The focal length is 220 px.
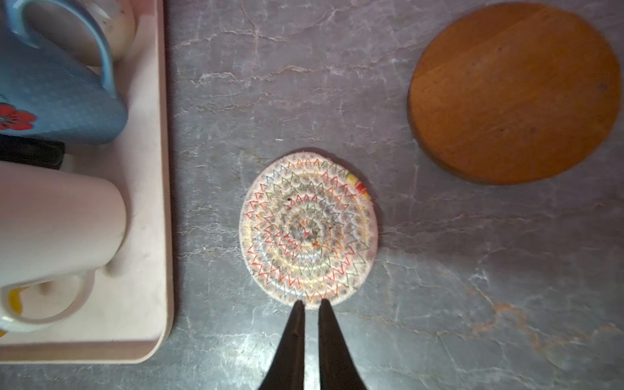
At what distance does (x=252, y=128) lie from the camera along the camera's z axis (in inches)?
7.41

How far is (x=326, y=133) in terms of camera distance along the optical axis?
172 mm

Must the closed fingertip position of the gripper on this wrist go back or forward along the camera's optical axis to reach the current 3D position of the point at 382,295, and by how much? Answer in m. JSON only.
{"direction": "forward", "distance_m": 0.054}

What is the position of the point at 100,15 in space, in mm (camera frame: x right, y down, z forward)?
(-173, -137, 182)

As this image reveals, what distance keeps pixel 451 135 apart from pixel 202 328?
0.754 ft

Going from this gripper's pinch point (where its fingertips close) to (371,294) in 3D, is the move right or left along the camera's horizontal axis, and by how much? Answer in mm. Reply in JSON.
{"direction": "right", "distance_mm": 45}

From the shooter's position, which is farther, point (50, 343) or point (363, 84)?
point (50, 343)

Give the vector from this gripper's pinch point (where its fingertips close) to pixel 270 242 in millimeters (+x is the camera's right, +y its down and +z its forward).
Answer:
(-28, -12, 74)

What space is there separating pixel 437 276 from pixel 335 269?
6.6 centimetres

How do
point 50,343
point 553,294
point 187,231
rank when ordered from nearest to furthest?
point 553,294, point 187,231, point 50,343

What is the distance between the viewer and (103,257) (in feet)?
0.63

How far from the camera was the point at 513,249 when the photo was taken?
134 mm

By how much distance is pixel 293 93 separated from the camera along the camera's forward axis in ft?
0.60

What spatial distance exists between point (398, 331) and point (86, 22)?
0.29 m

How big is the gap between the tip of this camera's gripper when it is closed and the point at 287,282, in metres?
0.07

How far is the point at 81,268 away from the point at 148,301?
57 millimetres

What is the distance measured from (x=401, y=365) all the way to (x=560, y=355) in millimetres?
86

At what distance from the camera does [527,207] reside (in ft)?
0.44

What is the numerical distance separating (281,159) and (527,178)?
0.514ft

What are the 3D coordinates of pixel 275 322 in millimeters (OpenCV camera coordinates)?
(-24, 94, 165)

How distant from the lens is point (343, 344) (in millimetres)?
69

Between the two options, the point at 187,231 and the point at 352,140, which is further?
the point at 187,231

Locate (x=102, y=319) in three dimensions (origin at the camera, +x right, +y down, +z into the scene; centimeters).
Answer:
(-18.9, 11.2, 20.1)

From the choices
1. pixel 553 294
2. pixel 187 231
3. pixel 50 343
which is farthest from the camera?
pixel 50 343

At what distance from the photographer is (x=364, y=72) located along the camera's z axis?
169 millimetres

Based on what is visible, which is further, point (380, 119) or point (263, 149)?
point (263, 149)

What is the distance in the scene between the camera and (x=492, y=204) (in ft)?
0.46
